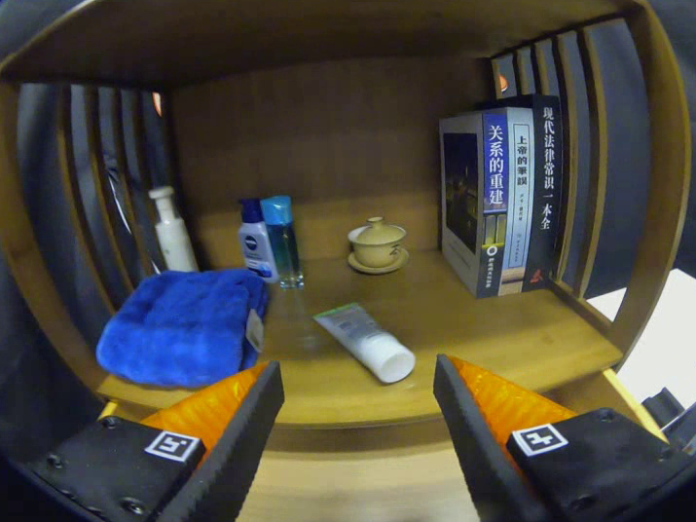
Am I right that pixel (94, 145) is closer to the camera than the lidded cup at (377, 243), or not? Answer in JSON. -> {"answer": true}
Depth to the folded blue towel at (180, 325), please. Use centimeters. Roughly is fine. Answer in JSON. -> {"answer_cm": 28}
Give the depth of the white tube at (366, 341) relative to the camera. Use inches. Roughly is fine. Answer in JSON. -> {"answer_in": 11}
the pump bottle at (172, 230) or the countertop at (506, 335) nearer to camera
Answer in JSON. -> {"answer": "countertop"}
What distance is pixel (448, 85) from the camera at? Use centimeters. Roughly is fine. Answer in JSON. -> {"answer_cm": 42}
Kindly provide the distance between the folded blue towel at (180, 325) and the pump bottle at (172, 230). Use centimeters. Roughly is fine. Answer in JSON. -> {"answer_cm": 19}
